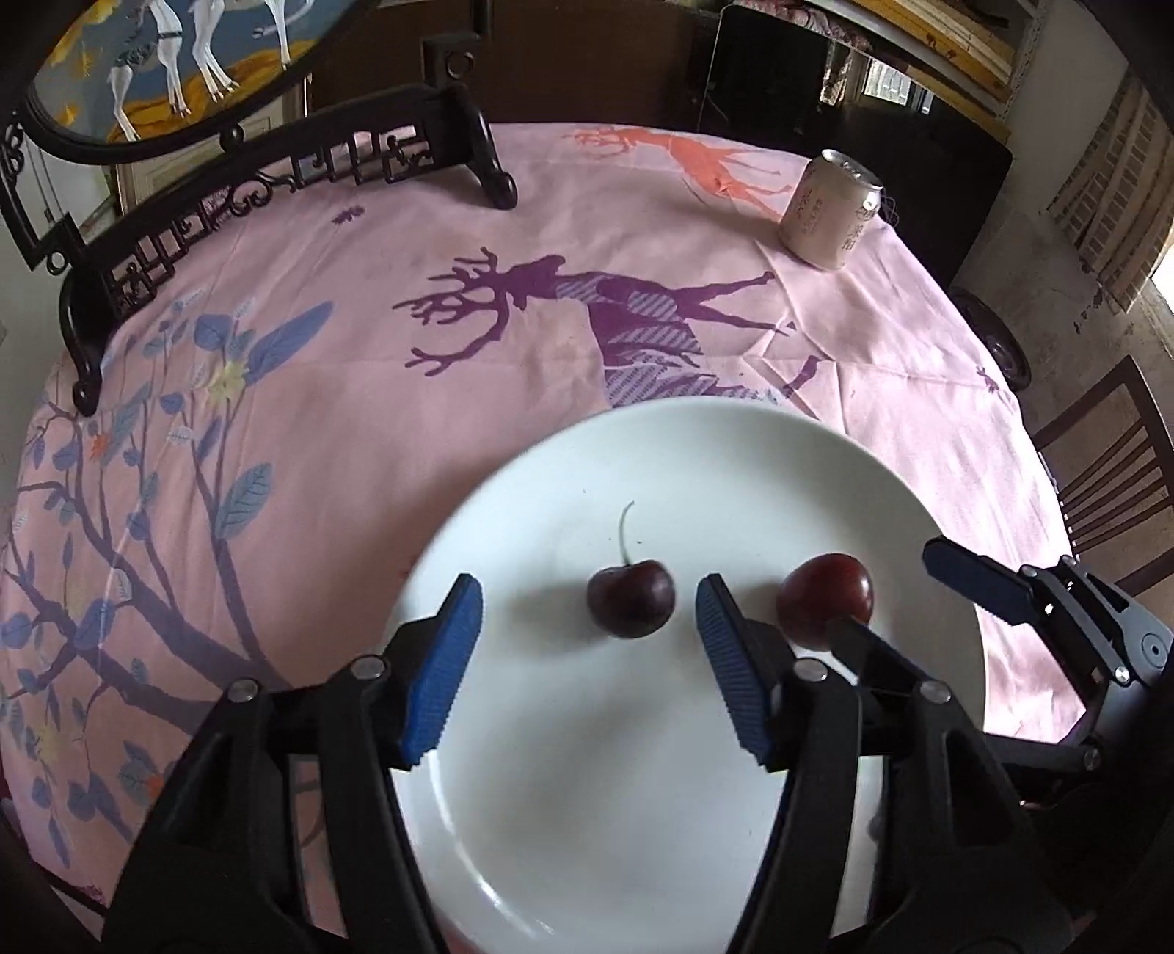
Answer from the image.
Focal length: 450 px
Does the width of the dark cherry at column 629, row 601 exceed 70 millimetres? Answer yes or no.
No.
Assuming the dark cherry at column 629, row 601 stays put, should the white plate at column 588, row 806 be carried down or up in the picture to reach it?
Up.
